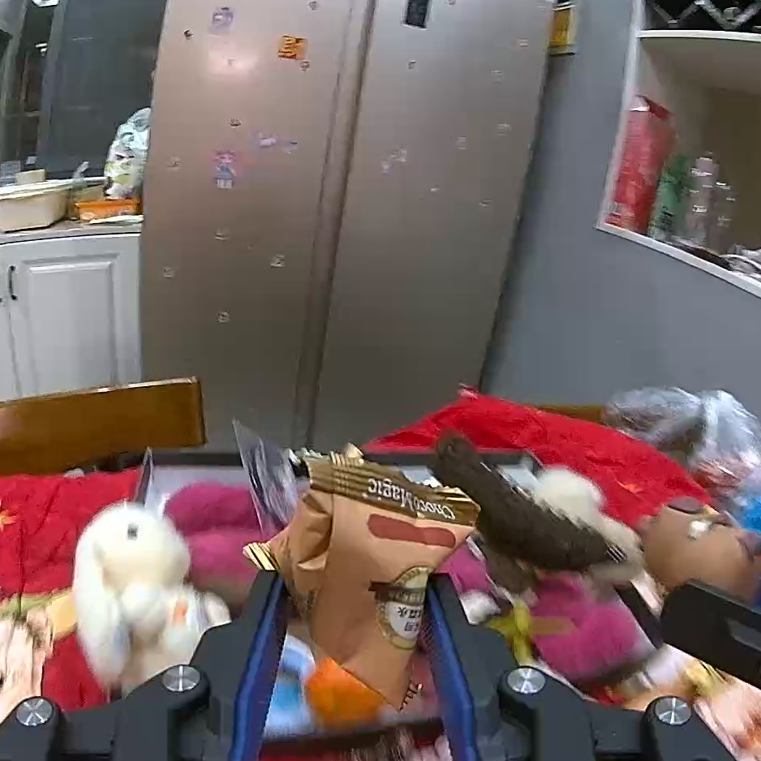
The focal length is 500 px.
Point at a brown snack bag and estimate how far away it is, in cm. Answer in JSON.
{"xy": [359, 548], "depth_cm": 9.8}
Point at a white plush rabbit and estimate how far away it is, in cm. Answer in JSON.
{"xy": [143, 621], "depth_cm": 17.6}
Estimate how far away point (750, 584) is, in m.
0.102
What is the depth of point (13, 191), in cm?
111.2
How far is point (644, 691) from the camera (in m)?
0.244
